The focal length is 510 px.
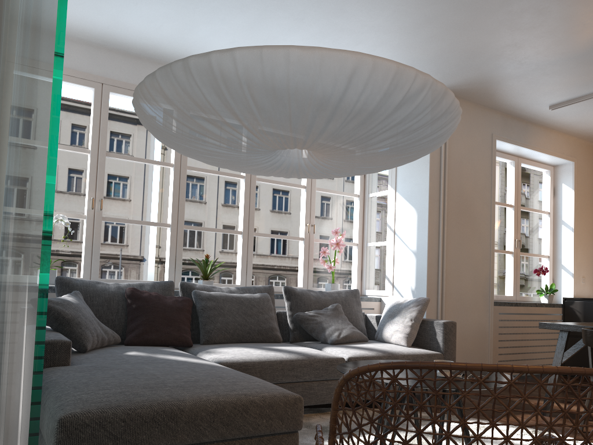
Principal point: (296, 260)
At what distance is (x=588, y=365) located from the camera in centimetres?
555

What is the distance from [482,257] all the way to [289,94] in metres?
3.93

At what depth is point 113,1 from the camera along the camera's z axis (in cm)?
354

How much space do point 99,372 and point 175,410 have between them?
2.10ft

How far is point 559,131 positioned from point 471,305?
2471 mm

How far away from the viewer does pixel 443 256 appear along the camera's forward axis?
4.83 meters

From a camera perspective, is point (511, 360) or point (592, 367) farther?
point (511, 360)

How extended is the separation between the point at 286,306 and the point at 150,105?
101 inches

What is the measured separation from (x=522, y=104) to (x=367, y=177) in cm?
169

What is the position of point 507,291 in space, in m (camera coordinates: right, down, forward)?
(10.70, 1.53, 25.96)

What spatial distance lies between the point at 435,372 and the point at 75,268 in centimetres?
5882

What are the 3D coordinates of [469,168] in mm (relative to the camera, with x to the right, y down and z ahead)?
(1719, -916, 5093)

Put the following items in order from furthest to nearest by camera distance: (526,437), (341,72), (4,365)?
(526,437)
(341,72)
(4,365)

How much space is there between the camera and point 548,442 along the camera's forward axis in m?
1.00

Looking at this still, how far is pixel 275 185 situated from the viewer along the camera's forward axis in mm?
54774

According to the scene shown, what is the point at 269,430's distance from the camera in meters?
2.07

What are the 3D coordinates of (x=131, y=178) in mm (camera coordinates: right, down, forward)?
(-18090, -8998, 56031)

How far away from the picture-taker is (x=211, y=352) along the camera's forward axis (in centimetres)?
330

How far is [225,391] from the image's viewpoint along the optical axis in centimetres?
209

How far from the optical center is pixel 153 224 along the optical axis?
438 centimetres

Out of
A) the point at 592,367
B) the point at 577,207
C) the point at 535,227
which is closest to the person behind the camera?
the point at 592,367

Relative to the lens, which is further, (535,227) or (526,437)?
(535,227)
